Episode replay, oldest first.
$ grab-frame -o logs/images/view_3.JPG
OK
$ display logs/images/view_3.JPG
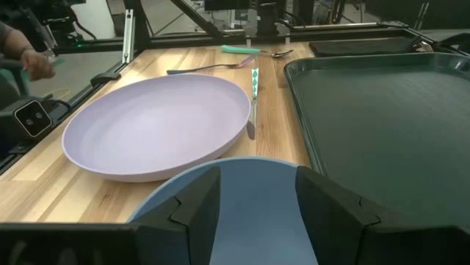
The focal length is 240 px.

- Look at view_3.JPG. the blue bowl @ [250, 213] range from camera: 19.1 centimetres
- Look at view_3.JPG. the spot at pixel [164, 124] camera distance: 36.1 centimetres
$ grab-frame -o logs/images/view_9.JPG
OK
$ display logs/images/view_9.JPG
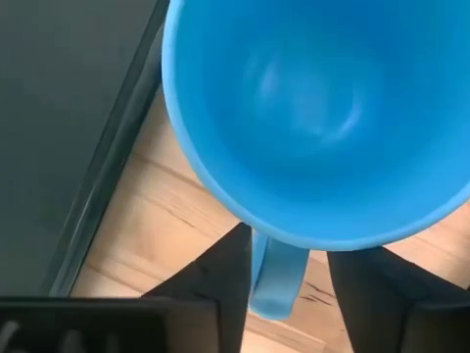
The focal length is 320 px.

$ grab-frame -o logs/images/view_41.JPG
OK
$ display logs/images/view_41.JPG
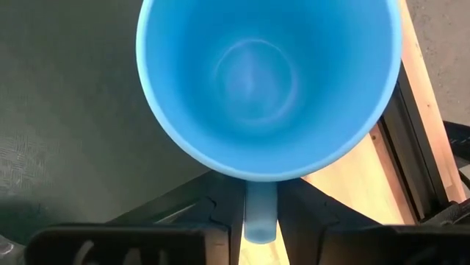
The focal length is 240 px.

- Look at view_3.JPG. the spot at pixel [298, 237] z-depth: 17.9 centimetres
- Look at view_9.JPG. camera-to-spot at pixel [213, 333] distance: 5.5 centimetres
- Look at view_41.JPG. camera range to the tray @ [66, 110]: 17.3 centimetres
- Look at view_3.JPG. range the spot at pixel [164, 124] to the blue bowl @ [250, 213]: 22.2 centimetres
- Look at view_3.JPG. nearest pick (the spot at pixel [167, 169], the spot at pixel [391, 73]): the spot at pixel [167, 169]
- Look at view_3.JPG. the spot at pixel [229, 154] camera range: 29.5 centimetres
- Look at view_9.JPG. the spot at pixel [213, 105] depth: 10.5 centimetres
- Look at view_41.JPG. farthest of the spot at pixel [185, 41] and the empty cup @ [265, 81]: the empty cup @ [265, 81]
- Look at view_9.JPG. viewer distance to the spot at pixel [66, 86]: 16.3 centimetres
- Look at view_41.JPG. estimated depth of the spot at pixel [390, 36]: 7.0 centimetres
